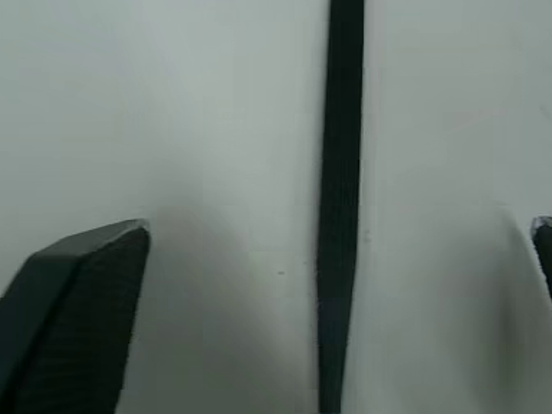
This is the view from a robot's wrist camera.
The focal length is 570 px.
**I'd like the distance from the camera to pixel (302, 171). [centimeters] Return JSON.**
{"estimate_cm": 11.3}

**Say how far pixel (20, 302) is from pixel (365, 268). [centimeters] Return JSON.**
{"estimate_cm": 6.1}

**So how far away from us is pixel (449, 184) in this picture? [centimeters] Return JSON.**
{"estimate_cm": 11.3}

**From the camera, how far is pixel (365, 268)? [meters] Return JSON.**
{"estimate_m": 0.106}

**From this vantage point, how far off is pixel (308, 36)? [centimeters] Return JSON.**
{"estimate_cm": 12.5}

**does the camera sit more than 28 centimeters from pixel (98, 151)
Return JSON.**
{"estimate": false}

